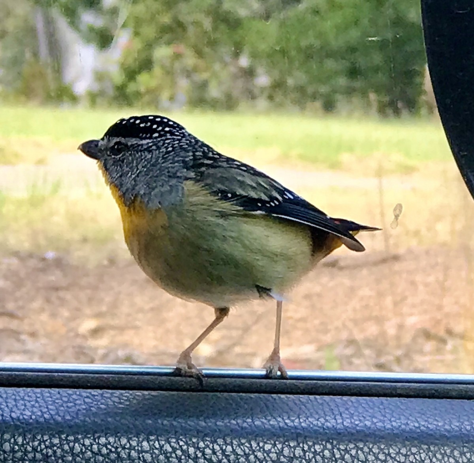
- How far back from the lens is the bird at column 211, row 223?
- Close to 28.6 cm.
